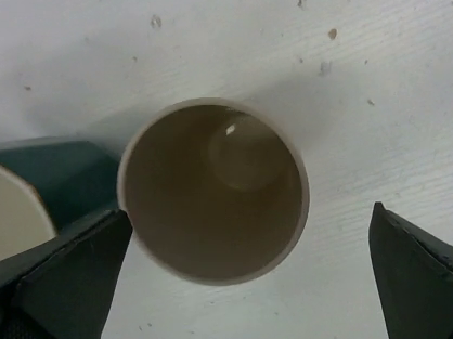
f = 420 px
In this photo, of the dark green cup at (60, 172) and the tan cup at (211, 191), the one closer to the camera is the dark green cup.
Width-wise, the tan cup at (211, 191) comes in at 8 cm.
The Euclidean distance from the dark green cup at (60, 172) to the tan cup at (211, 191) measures 9 cm.
